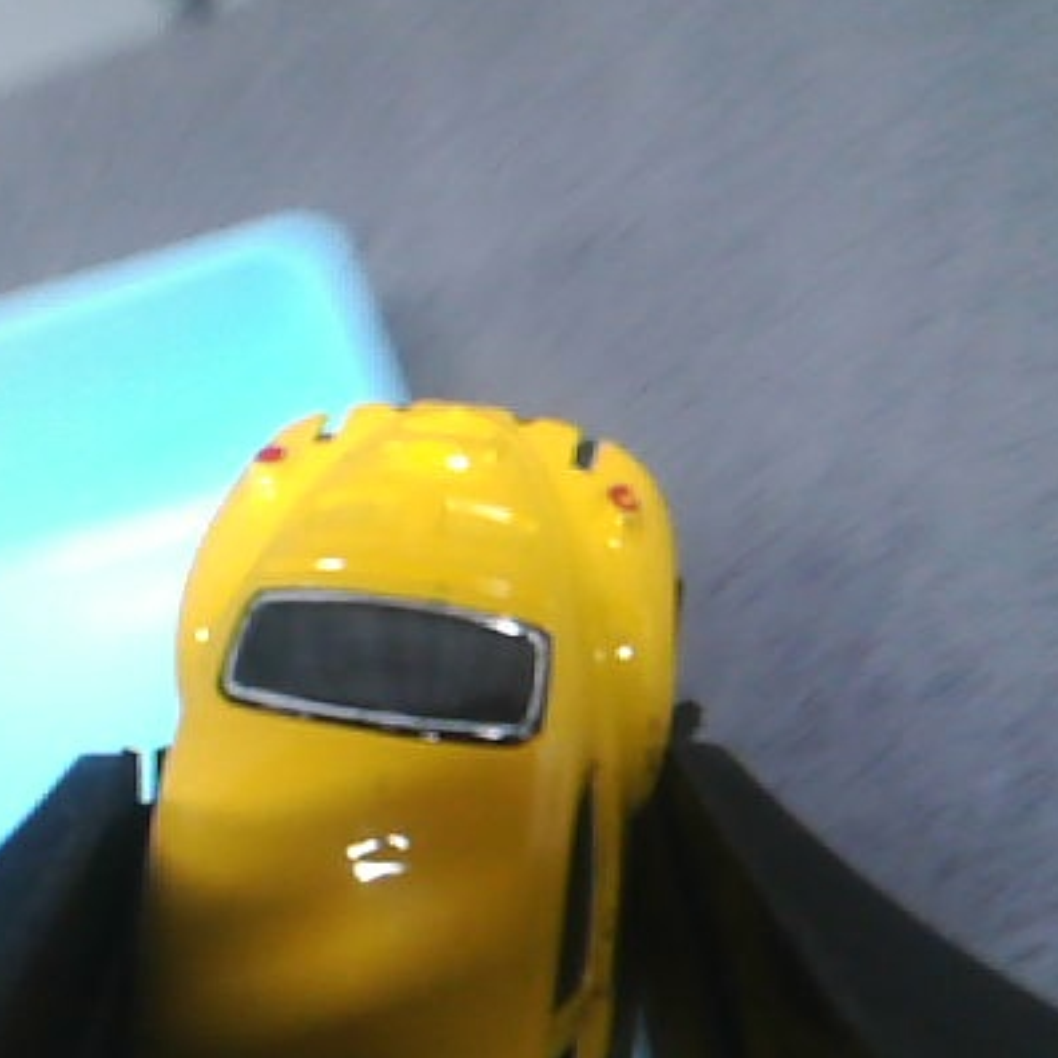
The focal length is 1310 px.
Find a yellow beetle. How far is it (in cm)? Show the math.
Pixel: (428, 645)
Edge pixels: (161, 802), (620, 852)
Size in the image = √((620 - 161)² + (852 - 802)²) = 462 px
Real size ≈ 3.9 cm
Depth = focal length · real size / size in the image = 1310 · 3.9 / 462 = 11.1 cm
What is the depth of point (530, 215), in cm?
40.7
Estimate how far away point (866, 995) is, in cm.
7.6
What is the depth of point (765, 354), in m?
0.376
